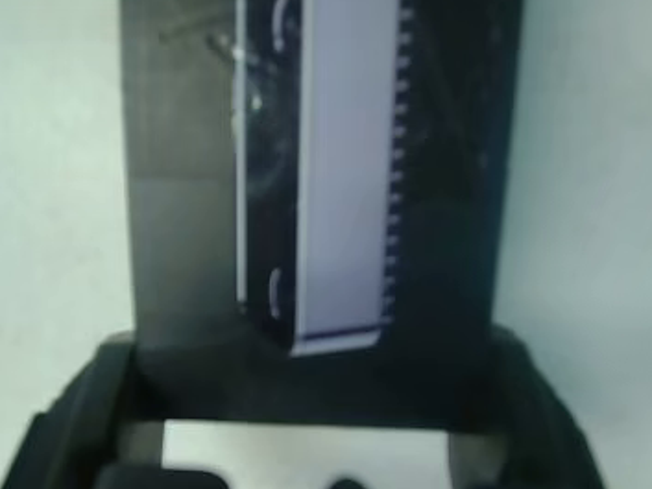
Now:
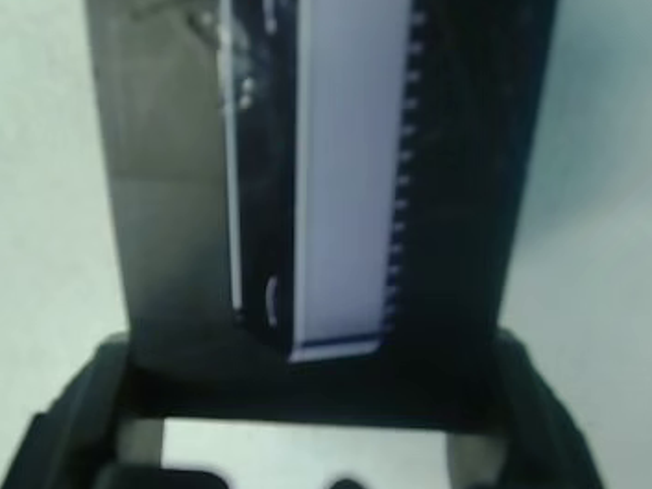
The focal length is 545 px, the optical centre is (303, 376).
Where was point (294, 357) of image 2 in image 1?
[295, 350]
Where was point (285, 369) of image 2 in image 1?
[286, 364]
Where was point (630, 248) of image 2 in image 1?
[626, 372]
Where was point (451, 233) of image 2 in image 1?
moved
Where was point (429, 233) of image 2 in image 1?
moved
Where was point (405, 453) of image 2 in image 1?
out of view
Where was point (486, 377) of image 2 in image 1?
on the gripper
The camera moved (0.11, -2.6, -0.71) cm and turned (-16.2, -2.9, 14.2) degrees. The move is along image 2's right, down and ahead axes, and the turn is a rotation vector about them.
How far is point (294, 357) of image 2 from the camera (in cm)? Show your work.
In image 1: (295, 350)
Lens distortion: small
Corrected for the turn = (295, 350) rotated by (16.2, 2.9, -14.2) degrees = (296, 190)
Shift in y = 190 - 357 = -167 px
Pixels from centre = 190 - 376 = -186 px
Depth = (focal length × move down - pixels from centre × move ahead) / shift = (545 × (-2.6) - (-186) × (-0.71)) / (-167) = (-1417 - 132.06) / (-167) = -1549.06 / (-167) = 9.3 cm
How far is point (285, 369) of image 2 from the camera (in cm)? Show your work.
In image 1: (286, 364)
Lens distortion: small
Corrected for the turn = (286, 364) rotated by (16.2, 2.9, -14.2) degrees = (291, 208)
Shift in y = 208 - 369 = -161 px
Pixels from centre = 208 - 376 = -168 px
Depth = (focal length × move down - pixels from centre × move ahead) / shift = (545 × (-2.6) - (-168) × (-0.71)) / (-161) = (-1417 - 119.28) / (-161) = -1536.28 / (-161) = 9.5 cm
